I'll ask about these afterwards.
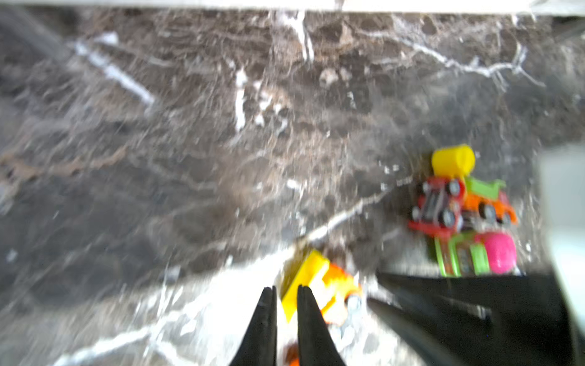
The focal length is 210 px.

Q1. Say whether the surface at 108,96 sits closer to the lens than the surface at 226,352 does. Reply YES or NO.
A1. YES

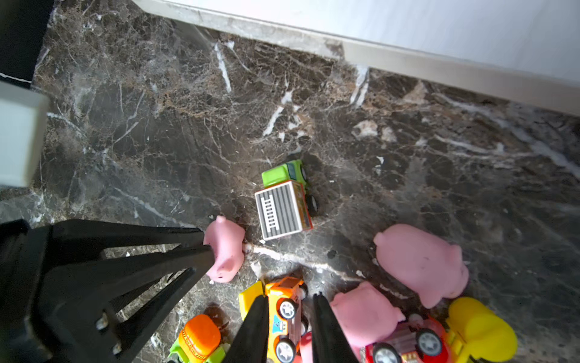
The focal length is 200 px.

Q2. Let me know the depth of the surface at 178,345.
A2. approximately 16.1 cm

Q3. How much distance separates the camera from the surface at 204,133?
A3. approximately 19.3 cm

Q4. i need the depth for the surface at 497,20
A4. approximately 6.9 cm

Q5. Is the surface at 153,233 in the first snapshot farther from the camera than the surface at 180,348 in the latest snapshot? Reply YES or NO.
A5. NO

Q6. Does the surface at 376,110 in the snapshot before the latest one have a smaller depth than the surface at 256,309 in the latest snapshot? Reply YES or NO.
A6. NO

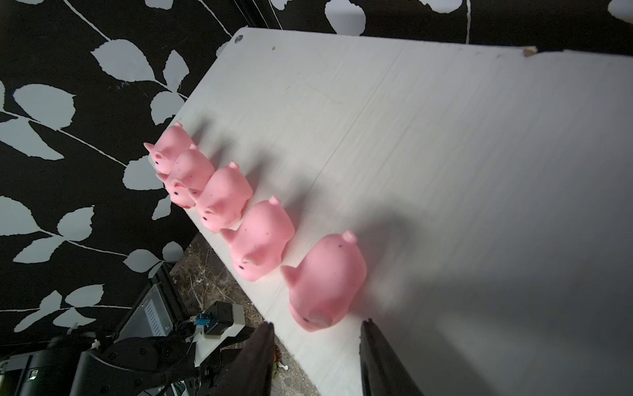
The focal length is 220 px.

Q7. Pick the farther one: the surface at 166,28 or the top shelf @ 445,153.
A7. the surface at 166,28

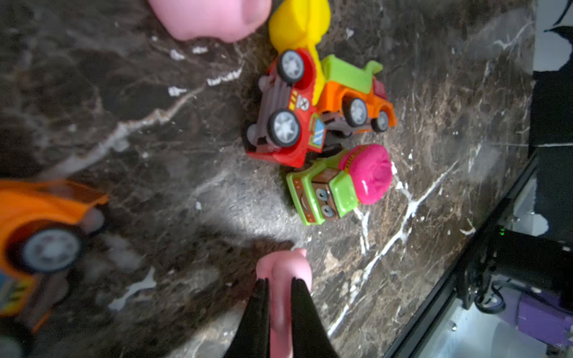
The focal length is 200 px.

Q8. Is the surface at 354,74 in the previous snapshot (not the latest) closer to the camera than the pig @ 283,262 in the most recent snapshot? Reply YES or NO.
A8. NO

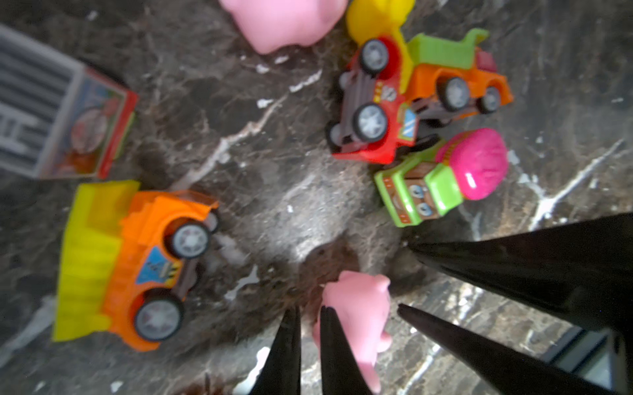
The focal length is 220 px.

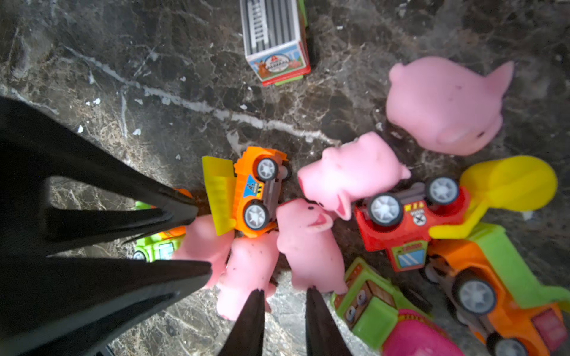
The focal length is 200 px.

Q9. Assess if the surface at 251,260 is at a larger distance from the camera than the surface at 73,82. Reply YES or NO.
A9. NO

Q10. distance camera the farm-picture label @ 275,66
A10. approximately 9.8 cm

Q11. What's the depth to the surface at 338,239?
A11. approximately 11.8 cm

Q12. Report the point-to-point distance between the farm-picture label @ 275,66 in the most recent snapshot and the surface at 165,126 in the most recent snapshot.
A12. approximately 10.4 cm

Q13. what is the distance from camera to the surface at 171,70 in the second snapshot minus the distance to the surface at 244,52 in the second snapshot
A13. approximately 3.1 cm

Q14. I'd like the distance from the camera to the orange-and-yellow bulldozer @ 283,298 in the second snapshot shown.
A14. approximately 13.0 cm

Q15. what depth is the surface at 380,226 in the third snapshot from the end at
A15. approximately 16.5 cm

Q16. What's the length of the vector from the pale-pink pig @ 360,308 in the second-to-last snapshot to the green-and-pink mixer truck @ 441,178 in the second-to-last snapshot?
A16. approximately 6.0 cm

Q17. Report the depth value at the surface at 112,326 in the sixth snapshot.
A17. approximately 7.5 cm

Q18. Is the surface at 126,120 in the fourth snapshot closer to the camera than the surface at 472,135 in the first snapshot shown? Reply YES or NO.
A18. YES

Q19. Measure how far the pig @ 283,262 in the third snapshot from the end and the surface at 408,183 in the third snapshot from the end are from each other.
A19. approximately 14.6 cm

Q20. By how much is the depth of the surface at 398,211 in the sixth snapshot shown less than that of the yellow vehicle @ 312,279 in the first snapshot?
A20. 5.5 cm

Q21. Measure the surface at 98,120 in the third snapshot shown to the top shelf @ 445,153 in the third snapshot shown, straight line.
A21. approximately 68.7 cm

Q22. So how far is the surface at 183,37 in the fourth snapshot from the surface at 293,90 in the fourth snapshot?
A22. approximately 4.4 cm

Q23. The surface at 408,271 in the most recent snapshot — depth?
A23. approximately 10.7 cm

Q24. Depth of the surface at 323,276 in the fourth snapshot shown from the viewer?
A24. approximately 13.7 cm

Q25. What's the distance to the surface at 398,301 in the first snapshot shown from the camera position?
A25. approximately 14.5 cm

